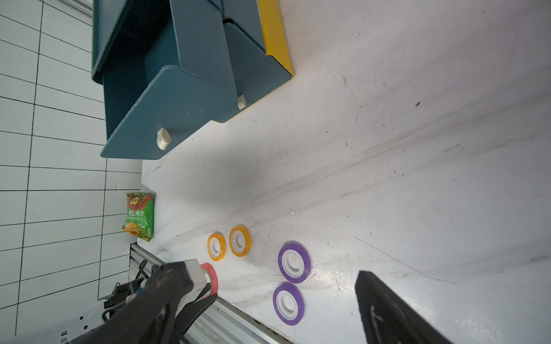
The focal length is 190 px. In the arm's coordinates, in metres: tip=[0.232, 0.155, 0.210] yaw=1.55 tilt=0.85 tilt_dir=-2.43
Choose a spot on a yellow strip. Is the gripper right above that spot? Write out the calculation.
Yellow strip: at (270, 16)
Going straight down, the gripper lands at: (361, 231)
Error right in the image ≈ -0.106 m
Error up in the image ≈ 0.306 m
Image right, in the arm's axes = (cos(yaw), sin(yaw)) = (cos(1.55), sin(1.55)) = (0.021, 1.000)
Image up, in the arm's axes = (-sin(yaw), cos(yaw)) = (-1.000, 0.021)
Move = error right × image right + error up × image up = -0.106 × (0.021, 1.000) + 0.306 × (-1.000, 0.021) = (-0.308, -0.100) m
Goal = tip + move = (0.232, 0.155) + (-0.308, -0.100) = (-0.076, 0.055) m
Length of the move = √((-0.308)² + (-0.100)²) = 0.324 m
Lined up (within 0.02 m)? 0.324 ≥ 0.02, so no
